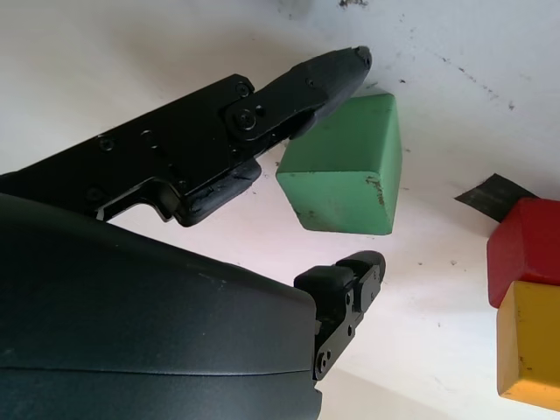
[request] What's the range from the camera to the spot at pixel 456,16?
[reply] 0.127 m
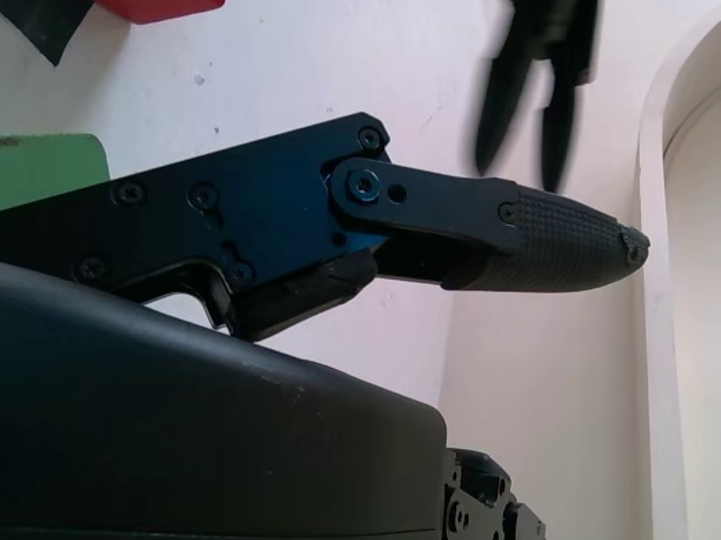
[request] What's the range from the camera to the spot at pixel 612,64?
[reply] 0.882 m
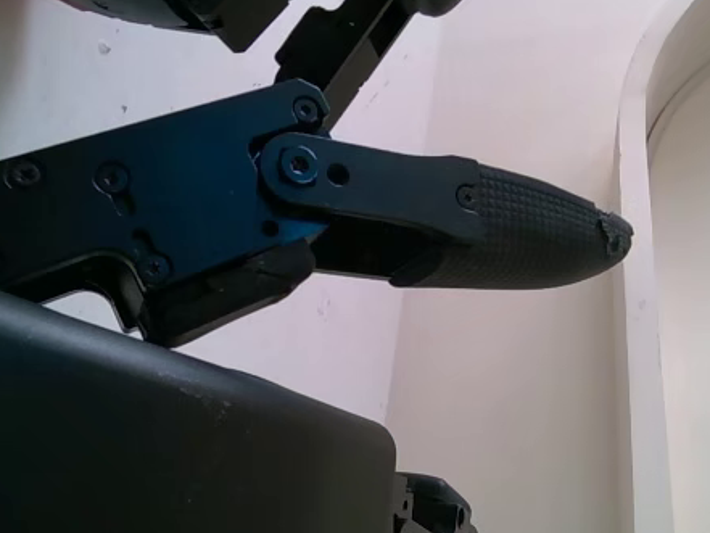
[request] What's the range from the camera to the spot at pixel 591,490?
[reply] 0.628 m
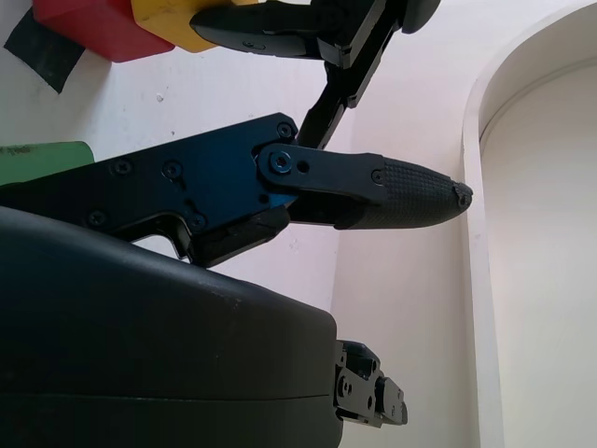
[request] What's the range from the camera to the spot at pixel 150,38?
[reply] 0.190 m
